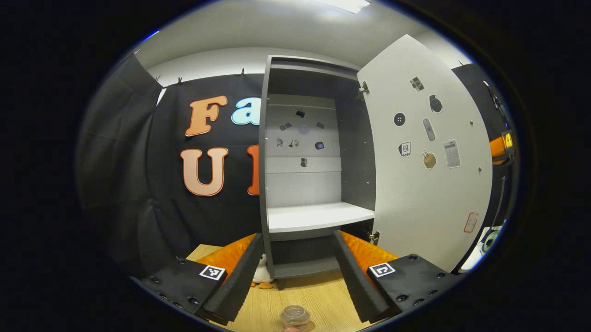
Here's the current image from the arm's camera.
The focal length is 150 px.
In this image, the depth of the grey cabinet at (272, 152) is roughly 26 inches.
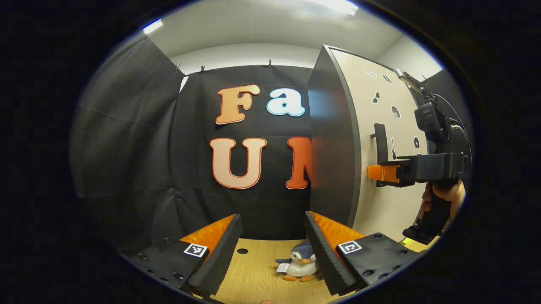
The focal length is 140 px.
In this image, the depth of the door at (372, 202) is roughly 9 inches.
